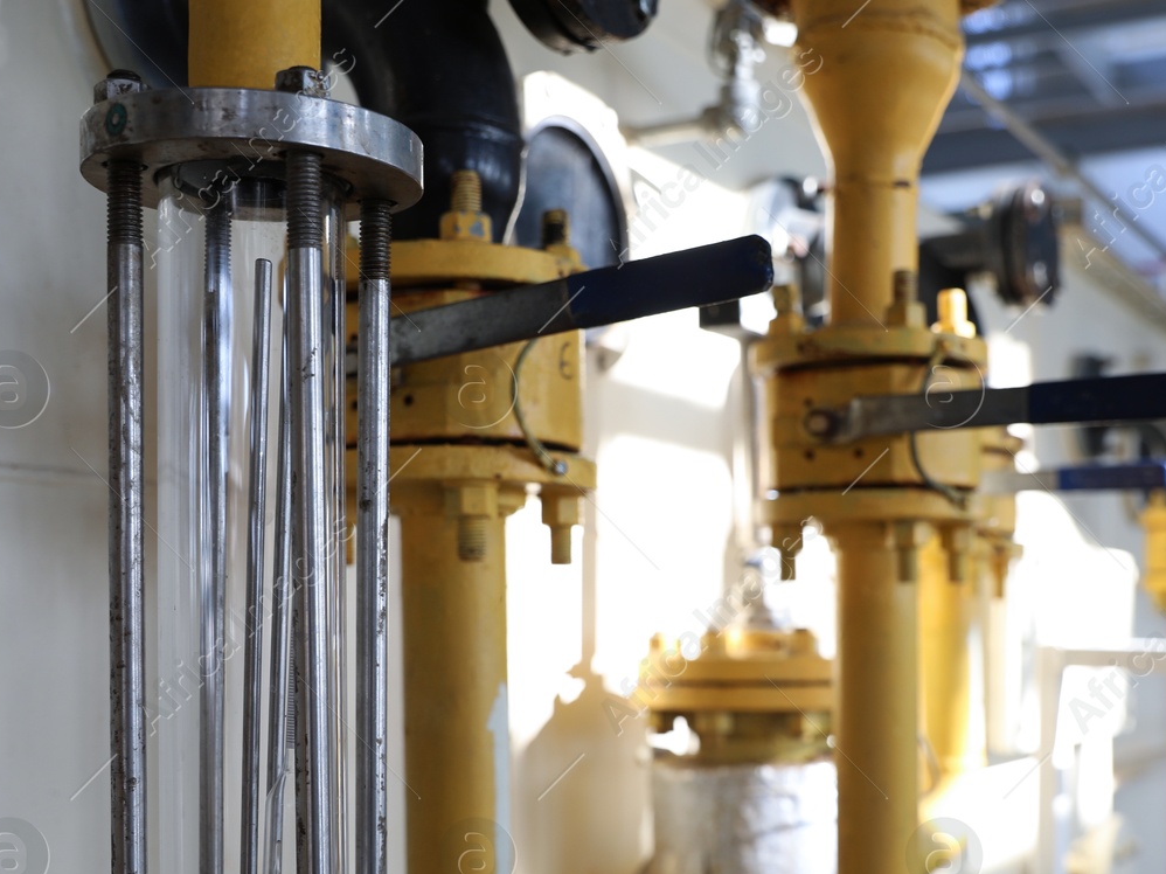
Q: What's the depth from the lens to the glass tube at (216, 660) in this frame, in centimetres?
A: About 82.0 centimetres.
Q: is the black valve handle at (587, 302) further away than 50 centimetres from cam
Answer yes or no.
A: Yes
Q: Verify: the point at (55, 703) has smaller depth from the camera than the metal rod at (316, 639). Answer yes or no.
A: No
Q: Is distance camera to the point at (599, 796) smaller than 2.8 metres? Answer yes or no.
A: Yes
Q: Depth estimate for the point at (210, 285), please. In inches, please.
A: It's roughly 32.0 inches from the lens.
